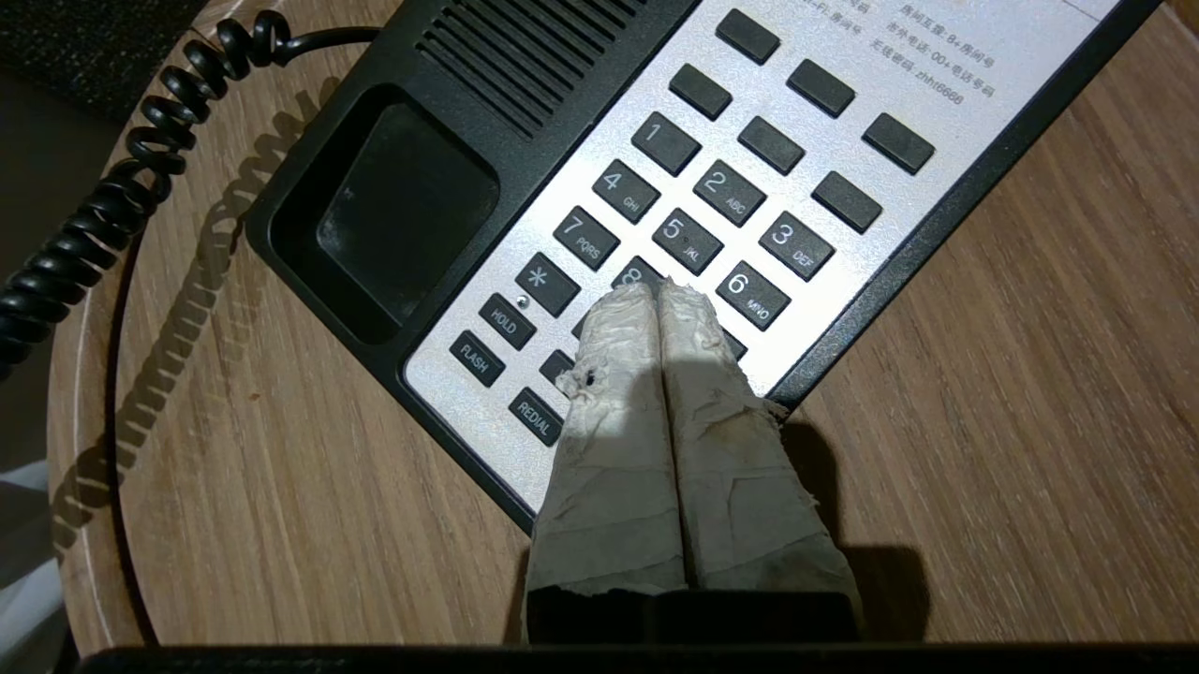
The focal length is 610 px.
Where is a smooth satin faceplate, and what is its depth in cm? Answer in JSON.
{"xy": [550, 223], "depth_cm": 15.3}
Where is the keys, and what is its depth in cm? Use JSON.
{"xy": [688, 226], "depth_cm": 14.3}
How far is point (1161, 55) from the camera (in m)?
0.172
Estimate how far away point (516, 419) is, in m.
0.154
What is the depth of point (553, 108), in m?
0.154
